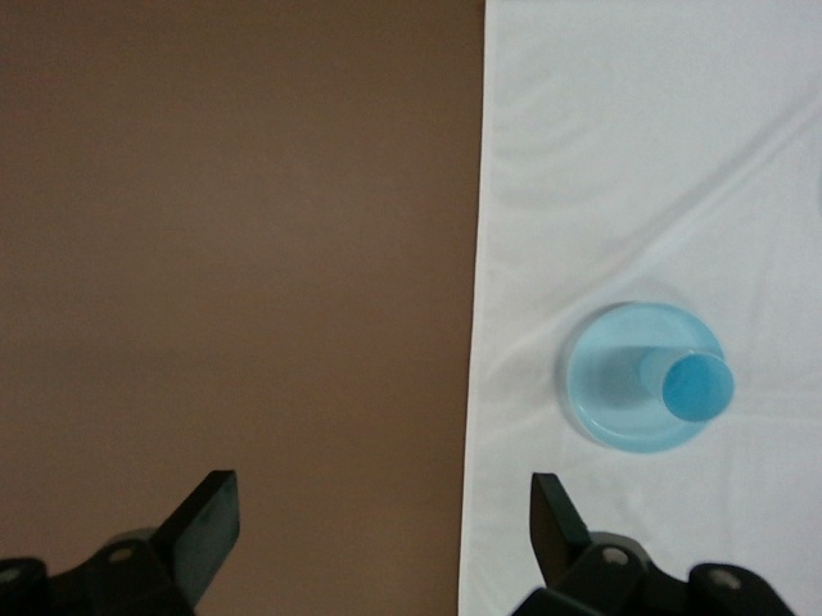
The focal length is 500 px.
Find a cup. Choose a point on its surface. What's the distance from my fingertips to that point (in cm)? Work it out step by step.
Where the fingertips would meet: at (383, 501), depth: about 16.4 cm
Cup: at (698, 388), depth: about 51.5 cm
Ahead = object depth - fingertip depth = 51.5 - 16.4 = 35.1 cm
Right of the fingertips: about 30.5 cm
Down from the fingertips: about 1.6 cm
Total distance = sqrt(ahead^2 + right^2 + down^2) = sqrt(35.1^2 + 30.5^2 + 1.6^2) = 46.5 cm
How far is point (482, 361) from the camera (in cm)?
61.2
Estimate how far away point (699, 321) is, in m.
0.586
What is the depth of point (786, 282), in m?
0.576
